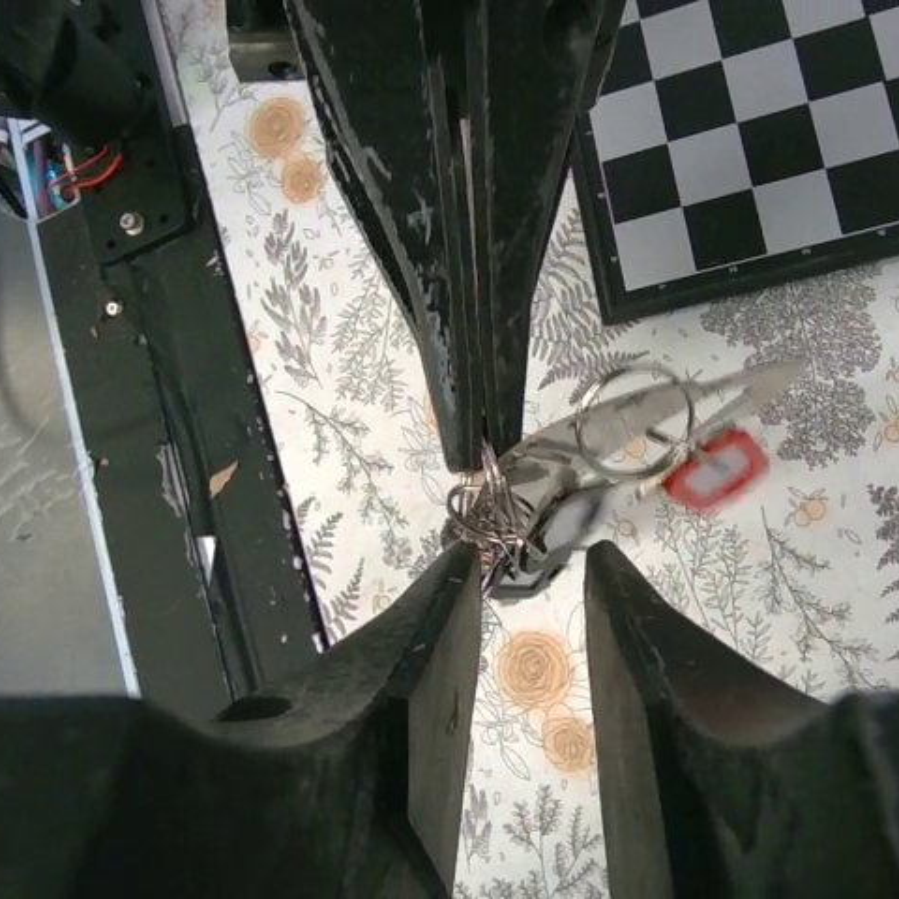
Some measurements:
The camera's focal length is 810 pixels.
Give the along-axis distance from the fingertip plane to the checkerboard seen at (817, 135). 296 millimeters
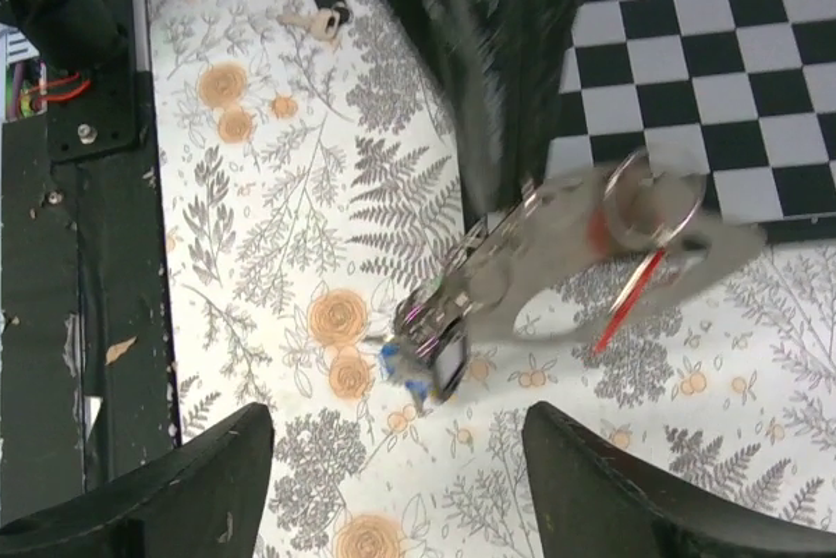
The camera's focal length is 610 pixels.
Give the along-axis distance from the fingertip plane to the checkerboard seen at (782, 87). 298 millimeters
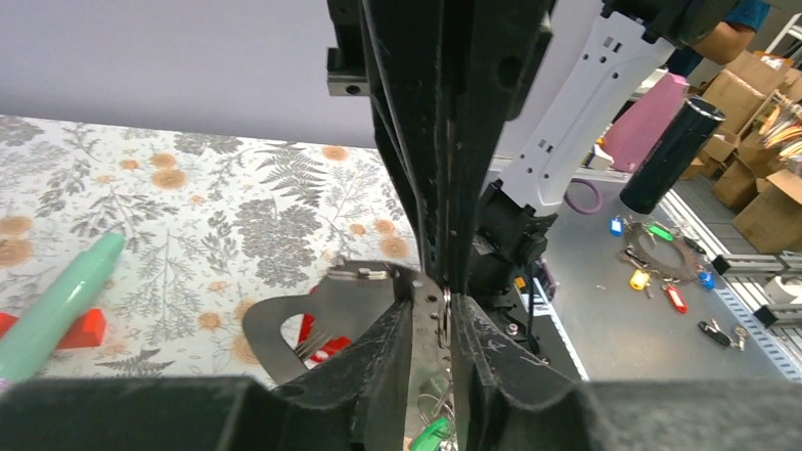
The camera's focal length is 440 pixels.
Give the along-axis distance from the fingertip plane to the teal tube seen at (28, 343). 86 millimeters
